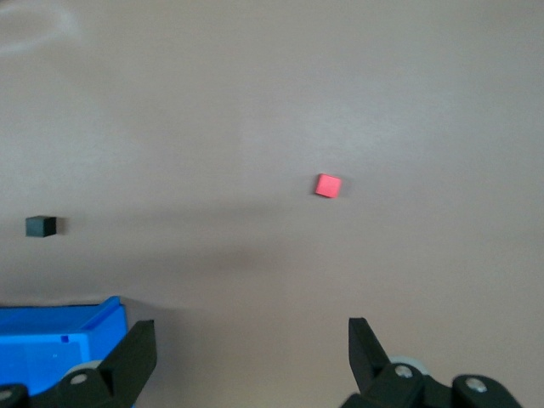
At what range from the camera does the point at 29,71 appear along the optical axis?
0.603 meters

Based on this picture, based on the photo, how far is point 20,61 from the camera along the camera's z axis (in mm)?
601

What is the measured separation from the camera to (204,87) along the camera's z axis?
0.585m

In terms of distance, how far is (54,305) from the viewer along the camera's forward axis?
0.666 m

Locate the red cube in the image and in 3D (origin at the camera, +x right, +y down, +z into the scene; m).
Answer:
[328,185], at (0.094, -0.034, 0.571)

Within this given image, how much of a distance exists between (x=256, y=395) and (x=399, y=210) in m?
0.464

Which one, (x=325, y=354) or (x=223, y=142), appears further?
(x=325, y=354)

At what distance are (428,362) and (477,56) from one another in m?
0.560

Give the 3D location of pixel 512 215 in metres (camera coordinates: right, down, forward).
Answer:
(0.425, 0.018, 0.579)

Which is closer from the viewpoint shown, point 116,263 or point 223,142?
point 223,142

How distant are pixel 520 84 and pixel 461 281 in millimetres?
355

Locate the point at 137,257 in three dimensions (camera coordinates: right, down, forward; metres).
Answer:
(-0.267, 0.103, 0.639)

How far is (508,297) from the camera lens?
1.966 feet

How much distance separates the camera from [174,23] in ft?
1.882

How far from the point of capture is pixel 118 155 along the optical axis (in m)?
0.613

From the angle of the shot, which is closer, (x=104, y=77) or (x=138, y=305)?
(x=104, y=77)

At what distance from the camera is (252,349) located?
2.128ft

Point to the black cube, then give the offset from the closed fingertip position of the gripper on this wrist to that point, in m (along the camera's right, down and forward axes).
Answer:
(40, 225), offset (-0.423, -0.022, 0.441)

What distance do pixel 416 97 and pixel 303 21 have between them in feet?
0.766
